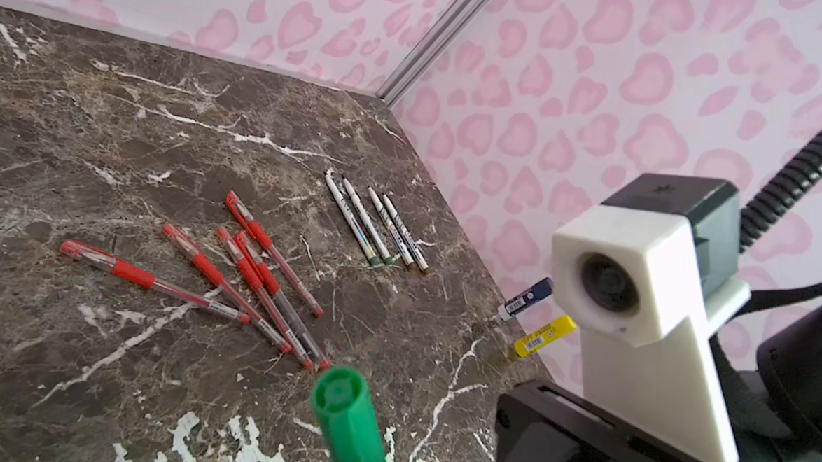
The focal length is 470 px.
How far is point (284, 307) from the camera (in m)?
0.453
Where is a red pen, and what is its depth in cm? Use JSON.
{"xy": [235, 205], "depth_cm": 47.4}
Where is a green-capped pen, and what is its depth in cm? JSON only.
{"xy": [342, 403], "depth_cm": 9.8}
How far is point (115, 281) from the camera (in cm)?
35.6
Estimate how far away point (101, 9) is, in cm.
49.9
